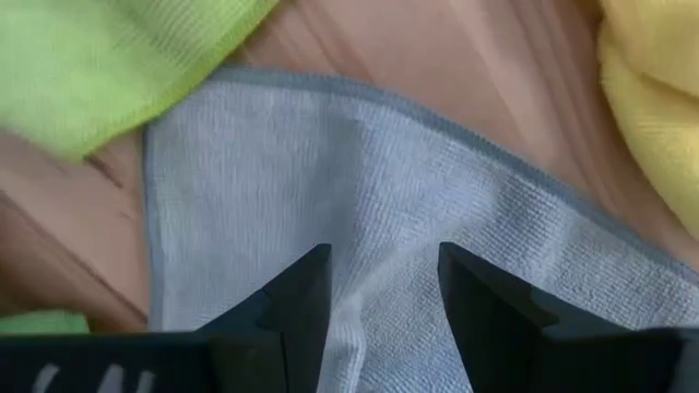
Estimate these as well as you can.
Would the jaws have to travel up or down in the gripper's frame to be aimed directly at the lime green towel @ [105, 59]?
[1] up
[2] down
1
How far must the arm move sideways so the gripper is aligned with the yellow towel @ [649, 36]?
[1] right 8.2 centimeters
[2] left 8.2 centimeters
1
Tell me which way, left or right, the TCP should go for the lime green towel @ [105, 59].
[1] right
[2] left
2
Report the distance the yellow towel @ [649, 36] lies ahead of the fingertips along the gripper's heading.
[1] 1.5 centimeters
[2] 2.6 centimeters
2
